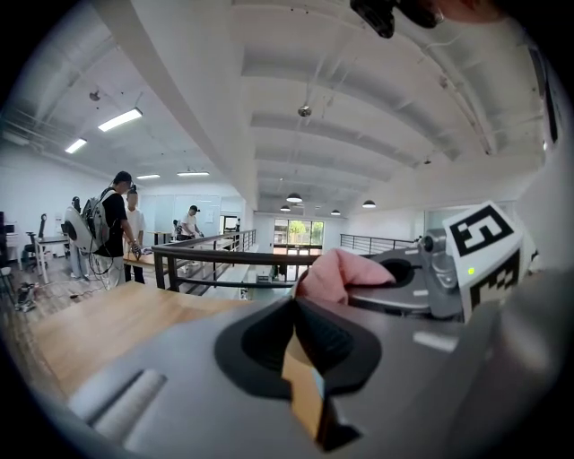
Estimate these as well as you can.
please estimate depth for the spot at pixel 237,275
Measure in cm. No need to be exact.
306 centimeters

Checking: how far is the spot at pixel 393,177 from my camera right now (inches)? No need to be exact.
193 inches

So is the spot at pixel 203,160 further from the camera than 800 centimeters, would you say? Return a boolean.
False

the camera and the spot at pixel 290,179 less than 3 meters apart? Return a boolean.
False

